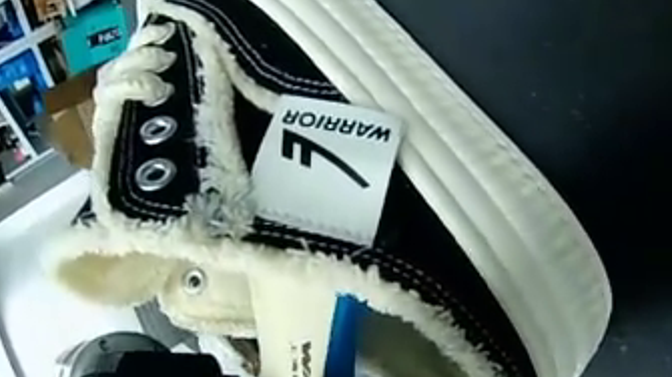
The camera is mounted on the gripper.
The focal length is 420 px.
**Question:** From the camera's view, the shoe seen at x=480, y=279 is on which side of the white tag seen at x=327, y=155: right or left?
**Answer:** right

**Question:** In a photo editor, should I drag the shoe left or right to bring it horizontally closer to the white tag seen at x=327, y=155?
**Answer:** left

